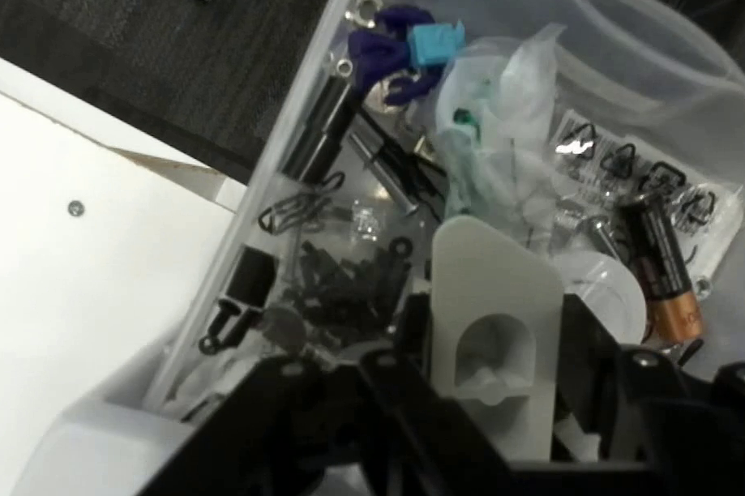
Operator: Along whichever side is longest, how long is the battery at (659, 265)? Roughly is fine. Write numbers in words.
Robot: five centimetres
